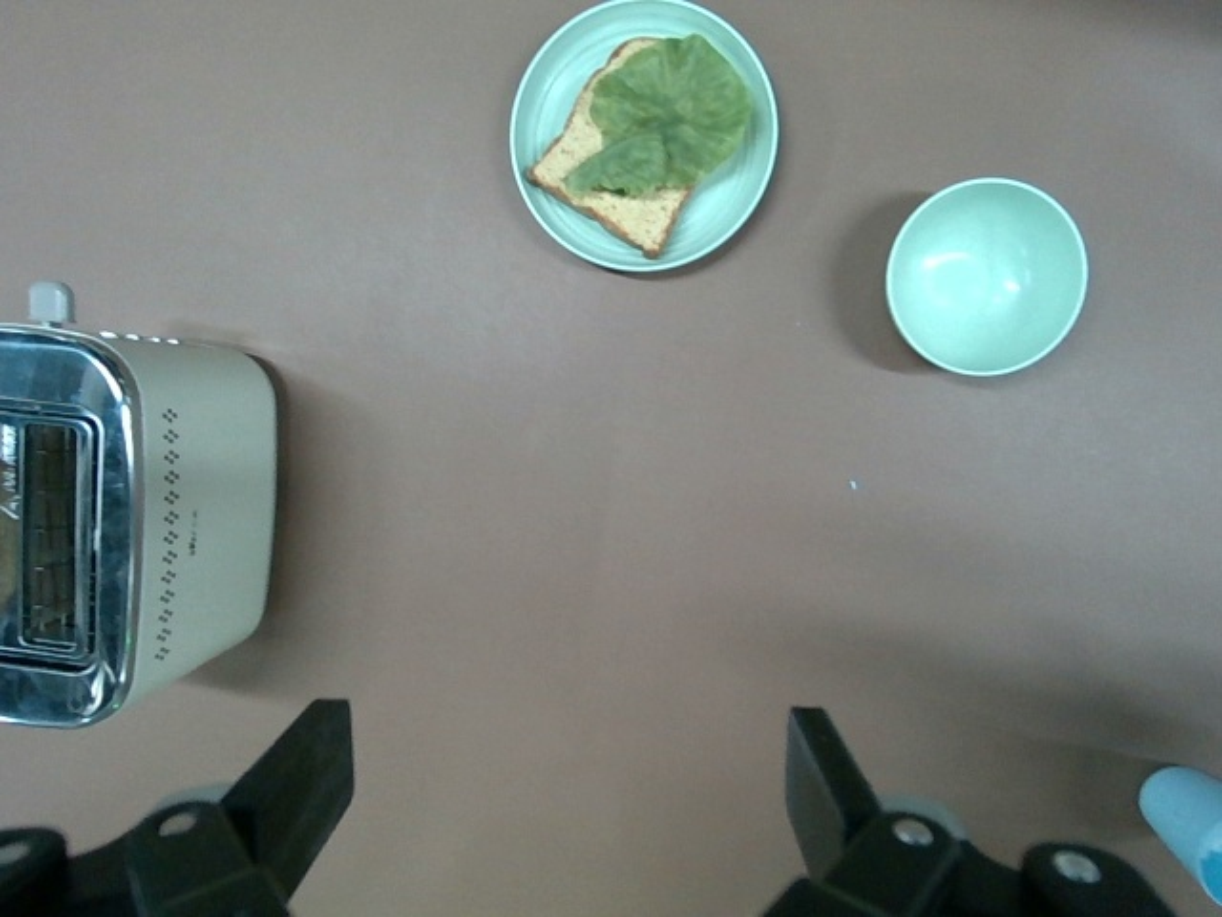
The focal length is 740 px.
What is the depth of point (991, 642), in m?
0.587
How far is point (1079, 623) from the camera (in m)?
0.580
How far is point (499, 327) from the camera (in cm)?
59.6
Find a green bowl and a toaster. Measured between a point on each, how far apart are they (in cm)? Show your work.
Green bowl: at (986, 266), depth ~ 54.6 cm
Toaster: at (138, 440), depth ~ 45.6 cm
Difference in the image plane ~ 58.7 cm
Depth difference = 54.6 - 45.6 = 9.0 cm
Distance = sqrt(difference in the image plane**2 + depth difference**2) = sqrt(58.7**2 + 9.0**2) = 59.4 cm
